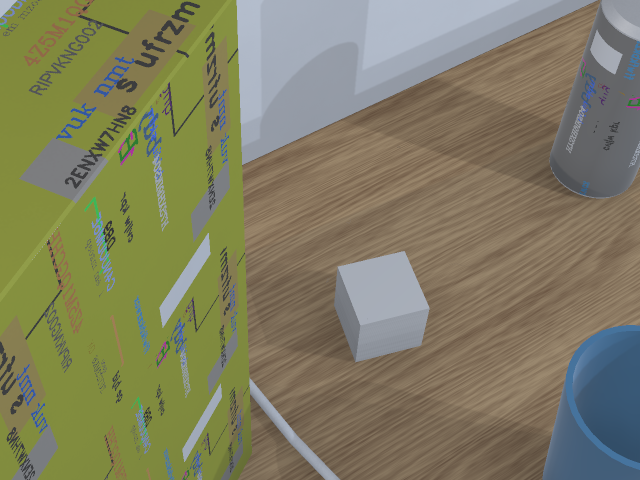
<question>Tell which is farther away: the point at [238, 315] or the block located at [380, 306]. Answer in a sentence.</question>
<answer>Between the point at [238, 315] and the block located at [380, 306], the object deeper in the scene is the block located at [380, 306].</answer>
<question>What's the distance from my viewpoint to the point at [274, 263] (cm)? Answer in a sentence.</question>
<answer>The estimated depth of the point at [274, 263] from the camera is 59.5 cm.</answer>
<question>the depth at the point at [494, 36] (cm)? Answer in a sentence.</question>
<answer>The z-distance from the camera to the point at [494, 36] is 78.7 cm.</answer>
